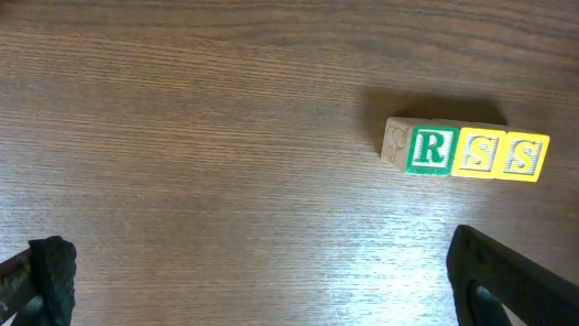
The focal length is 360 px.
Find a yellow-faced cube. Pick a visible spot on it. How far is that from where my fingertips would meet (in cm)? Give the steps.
Where the fingertips would meet: pixel (247, 254), depth ≈ 9.5 cm
Yellow-faced cube: pixel (481, 150), depth ≈ 21.3 cm
Forward = object depth − fingertip depth = 21.3 − 9.5 = 11.8 cm
Right of the fingertips ≈ 14.0 cm
Down from the fingertips ≈ -2.0 cm
Total distance = √(forward² + right² + down²) = √(11.8² + 14.0² + (-2.0)²) = 18.4 cm
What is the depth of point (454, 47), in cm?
23.1
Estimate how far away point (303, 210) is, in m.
0.24
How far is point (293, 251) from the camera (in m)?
0.25
